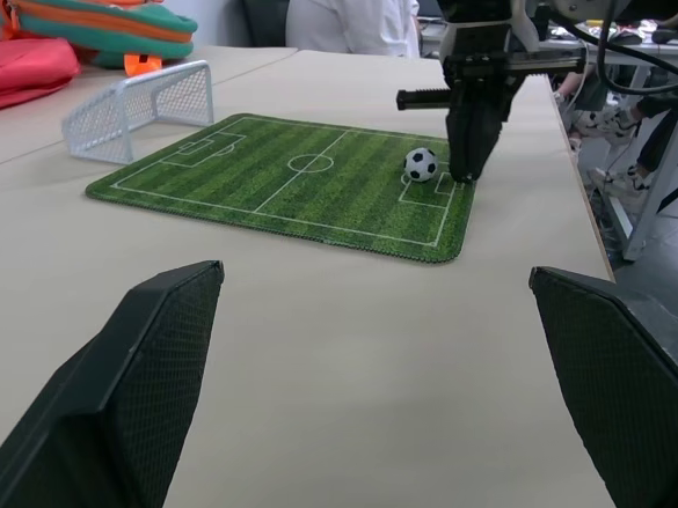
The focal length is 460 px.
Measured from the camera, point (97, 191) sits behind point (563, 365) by 0.20 m.
